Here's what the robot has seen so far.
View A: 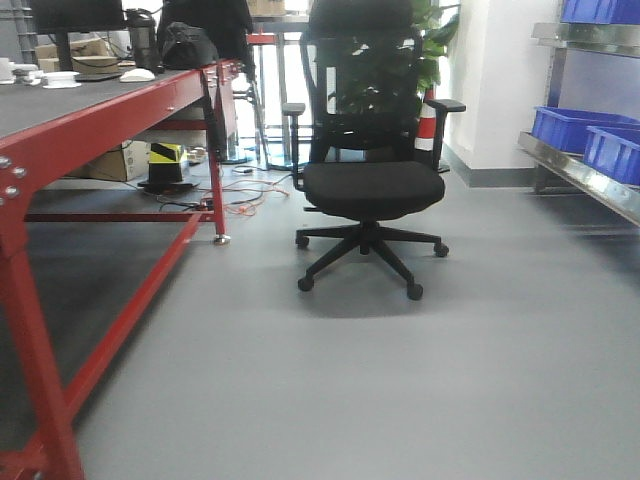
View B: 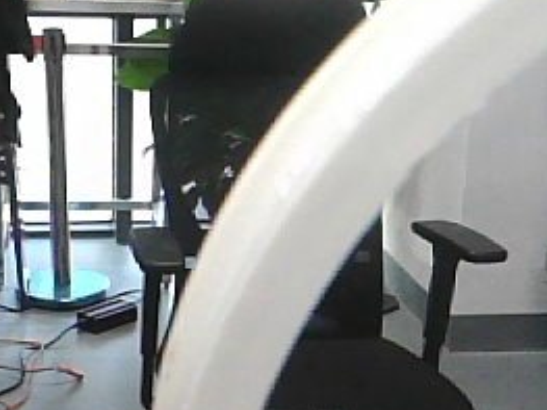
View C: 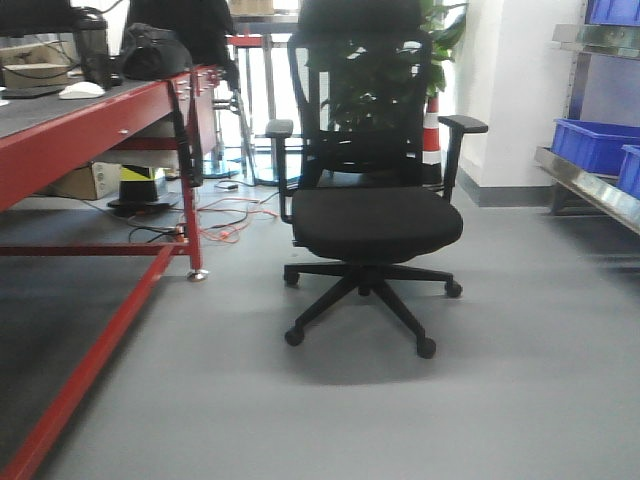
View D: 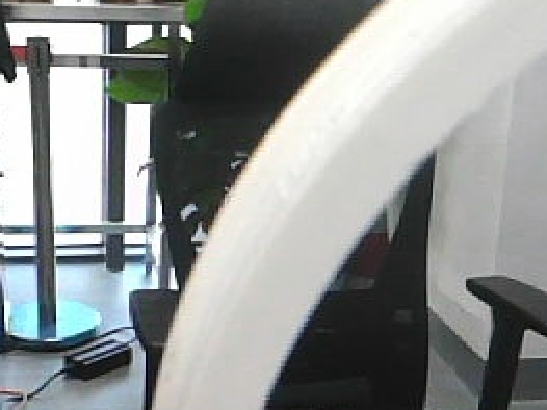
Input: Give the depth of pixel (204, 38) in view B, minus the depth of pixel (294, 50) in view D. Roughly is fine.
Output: 0.3 m
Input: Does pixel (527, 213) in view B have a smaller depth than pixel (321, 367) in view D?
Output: no
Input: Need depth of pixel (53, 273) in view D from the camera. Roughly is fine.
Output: 2.6 m
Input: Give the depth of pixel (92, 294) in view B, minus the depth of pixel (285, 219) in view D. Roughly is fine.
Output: 2.9 m
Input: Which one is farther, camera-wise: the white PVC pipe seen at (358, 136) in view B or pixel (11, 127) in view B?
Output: pixel (11, 127) in view B
